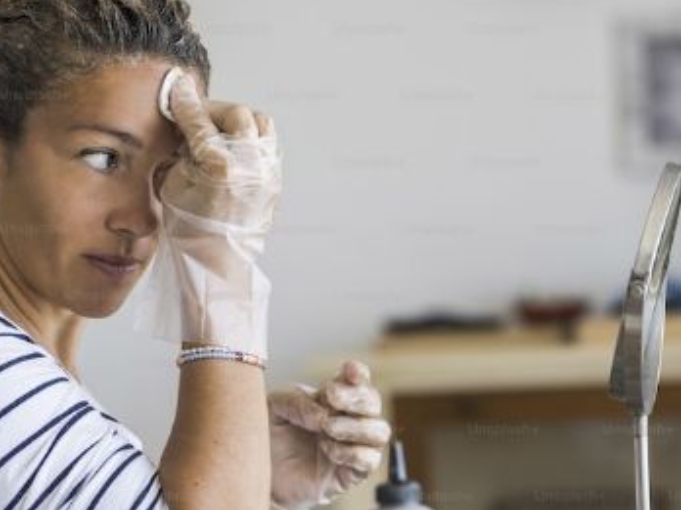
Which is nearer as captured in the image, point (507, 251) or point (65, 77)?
point (65, 77)

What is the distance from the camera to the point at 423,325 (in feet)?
12.4

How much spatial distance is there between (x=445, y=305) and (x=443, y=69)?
1.71 feet

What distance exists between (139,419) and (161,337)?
101 inches

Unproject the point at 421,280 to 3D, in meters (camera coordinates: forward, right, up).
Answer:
(4.06, 0.18, -0.06)

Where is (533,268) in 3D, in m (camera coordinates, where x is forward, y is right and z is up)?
(4.02, 0.42, -0.03)

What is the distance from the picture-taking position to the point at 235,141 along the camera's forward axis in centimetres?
154

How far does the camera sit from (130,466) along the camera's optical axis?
4.70ft

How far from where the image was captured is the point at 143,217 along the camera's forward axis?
5.32 ft

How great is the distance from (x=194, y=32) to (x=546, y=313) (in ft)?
7.19

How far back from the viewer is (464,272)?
405cm

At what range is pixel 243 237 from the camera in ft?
5.09

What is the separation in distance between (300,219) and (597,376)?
2.73 ft

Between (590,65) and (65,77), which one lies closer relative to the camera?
(65,77)

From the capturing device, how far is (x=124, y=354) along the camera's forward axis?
4.13 meters

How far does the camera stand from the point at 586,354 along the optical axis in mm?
3620

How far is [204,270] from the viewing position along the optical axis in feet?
5.03

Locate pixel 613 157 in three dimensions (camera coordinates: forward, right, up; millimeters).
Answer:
(4027, 593, 212)

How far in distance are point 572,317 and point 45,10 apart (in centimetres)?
230

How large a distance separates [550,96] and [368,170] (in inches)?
16.9

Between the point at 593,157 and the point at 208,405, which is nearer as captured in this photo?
the point at 208,405
